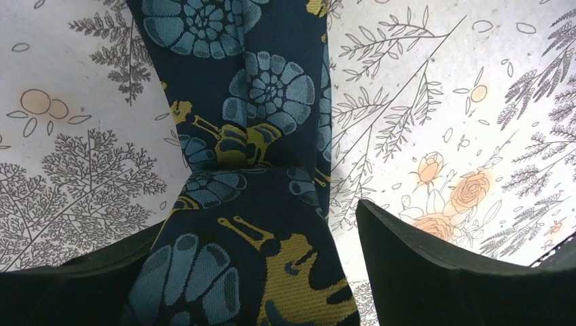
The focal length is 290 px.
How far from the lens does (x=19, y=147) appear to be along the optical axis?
0.404ft

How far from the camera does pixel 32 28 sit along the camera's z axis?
0.347ft

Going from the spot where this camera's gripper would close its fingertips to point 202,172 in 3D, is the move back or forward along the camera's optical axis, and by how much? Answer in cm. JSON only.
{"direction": "back", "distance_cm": 3.1}

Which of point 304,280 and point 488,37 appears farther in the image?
point 488,37

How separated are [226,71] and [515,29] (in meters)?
0.14

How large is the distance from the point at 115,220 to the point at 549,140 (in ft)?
0.83

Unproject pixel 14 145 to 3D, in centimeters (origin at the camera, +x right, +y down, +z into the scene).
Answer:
(-11.6, -0.9, 12.2)

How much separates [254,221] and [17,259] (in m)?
0.14

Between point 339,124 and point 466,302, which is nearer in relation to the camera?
point 466,302

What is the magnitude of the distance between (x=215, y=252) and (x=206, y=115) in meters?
0.07

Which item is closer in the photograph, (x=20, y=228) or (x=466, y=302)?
(x=466, y=302)

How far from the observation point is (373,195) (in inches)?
6.74

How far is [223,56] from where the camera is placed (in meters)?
0.12

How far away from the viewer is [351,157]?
0.16m

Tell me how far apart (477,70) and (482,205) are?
9.4 centimetres

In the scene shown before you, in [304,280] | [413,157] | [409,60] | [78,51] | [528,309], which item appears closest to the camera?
[528,309]

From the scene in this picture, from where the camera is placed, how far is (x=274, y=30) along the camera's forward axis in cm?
10.9

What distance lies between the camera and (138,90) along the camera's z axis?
0.400ft

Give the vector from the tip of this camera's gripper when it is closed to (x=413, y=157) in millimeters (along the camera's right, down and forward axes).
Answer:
(72, -23, 15)

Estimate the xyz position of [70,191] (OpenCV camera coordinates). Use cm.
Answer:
(-10.3, 1.2, 13.6)

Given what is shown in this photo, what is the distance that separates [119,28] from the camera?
0.11 metres

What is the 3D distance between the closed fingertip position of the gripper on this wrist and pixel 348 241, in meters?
0.06

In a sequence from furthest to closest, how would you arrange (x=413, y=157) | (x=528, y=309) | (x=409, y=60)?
(x=413, y=157)
(x=409, y=60)
(x=528, y=309)

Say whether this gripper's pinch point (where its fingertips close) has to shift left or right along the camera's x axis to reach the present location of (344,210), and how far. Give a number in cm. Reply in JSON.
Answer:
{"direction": "right", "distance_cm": 3.4}

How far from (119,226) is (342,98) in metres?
0.13

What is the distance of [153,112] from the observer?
5.00 inches

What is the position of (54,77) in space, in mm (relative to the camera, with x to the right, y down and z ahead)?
(-93, -35, 114)
